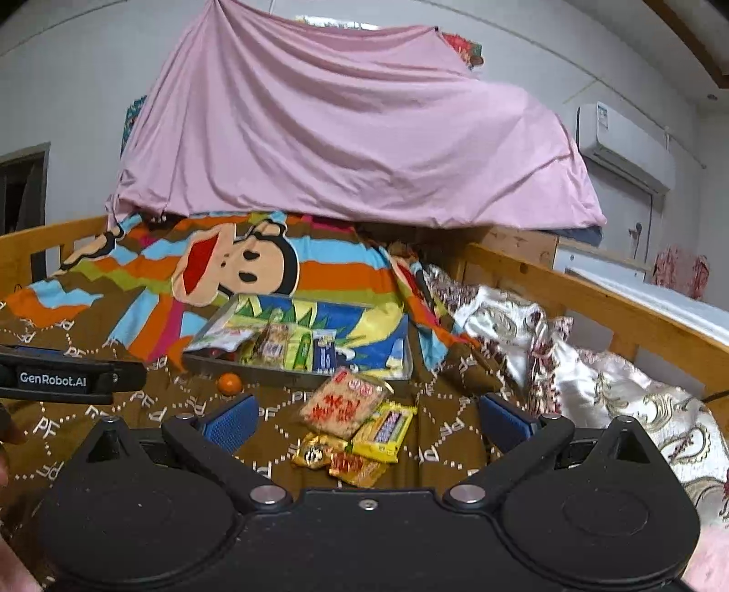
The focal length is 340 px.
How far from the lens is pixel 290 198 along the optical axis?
923 mm

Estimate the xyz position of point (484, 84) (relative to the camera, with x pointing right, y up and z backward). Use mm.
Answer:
(349, 699, -820)

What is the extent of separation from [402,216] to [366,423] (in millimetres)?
664

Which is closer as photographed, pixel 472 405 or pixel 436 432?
pixel 436 432

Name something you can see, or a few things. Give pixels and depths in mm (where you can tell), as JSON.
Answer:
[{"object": "orange", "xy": [229, 384], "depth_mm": 435}, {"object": "blanket", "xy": [69, 410]}]

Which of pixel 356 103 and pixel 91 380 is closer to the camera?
pixel 91 380

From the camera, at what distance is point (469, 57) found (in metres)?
1.109

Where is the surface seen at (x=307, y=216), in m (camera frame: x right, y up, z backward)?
(-0.172, 0.275, -0.920)

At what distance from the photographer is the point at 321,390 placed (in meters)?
0.425

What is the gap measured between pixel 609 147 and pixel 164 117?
6.140 feet

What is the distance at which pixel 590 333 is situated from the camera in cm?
48.3

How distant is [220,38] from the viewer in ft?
2.819

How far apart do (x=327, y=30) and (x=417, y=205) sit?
82.4cm

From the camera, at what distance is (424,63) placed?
103.6 centimetres

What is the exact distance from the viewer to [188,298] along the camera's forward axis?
607mm

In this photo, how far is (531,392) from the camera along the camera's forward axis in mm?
397

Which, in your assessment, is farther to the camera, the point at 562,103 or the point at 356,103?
the point at 562,103

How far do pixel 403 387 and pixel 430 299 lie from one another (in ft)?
1.046
